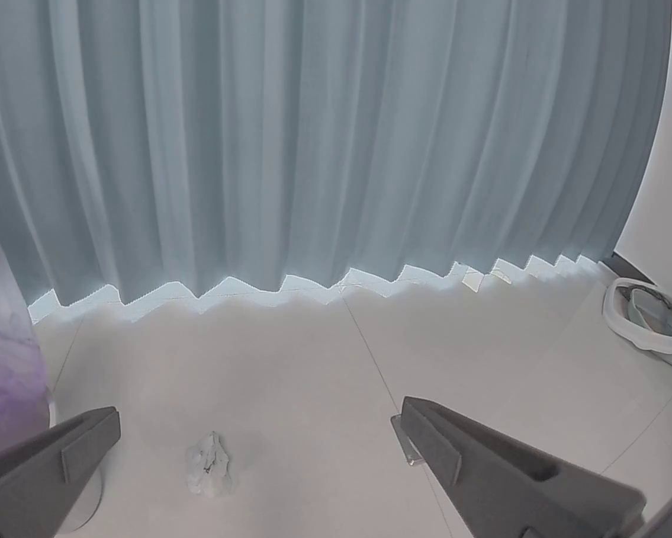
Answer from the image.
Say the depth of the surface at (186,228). 67.1 centimetres
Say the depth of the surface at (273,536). 40.0 centimetres
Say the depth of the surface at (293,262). 83.8 centimetres
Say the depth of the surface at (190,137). 55.5 centimetres
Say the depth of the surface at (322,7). 50.2 centimetres
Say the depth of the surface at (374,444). 56.2 centimetres
